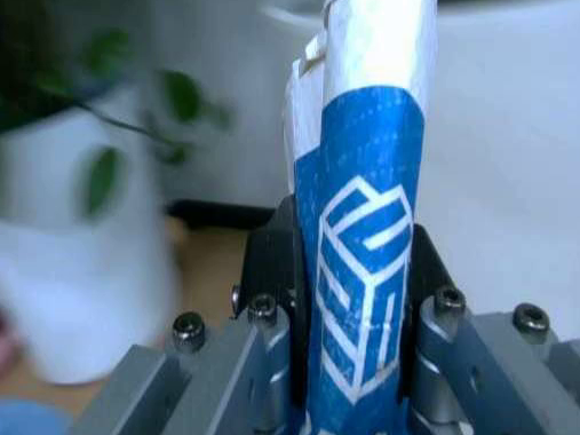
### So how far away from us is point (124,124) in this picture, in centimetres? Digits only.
71.5

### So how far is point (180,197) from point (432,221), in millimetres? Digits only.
963

